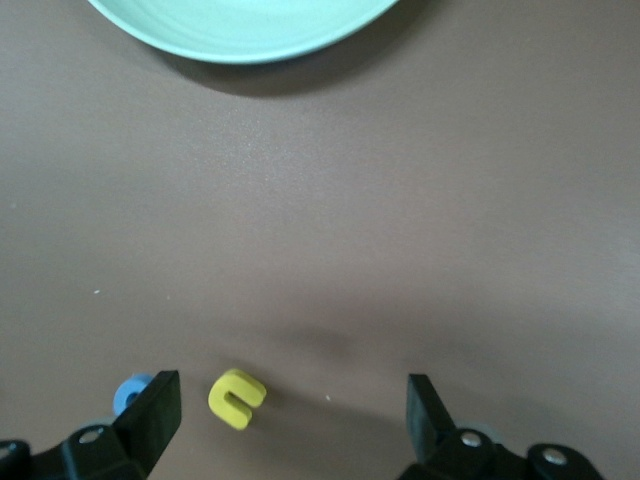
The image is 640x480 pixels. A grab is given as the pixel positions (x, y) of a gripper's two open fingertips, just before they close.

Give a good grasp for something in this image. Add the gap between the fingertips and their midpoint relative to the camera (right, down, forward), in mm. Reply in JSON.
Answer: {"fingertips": [[200, 367], [275, 421]], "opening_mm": 46, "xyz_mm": [-43, 77, 194]}

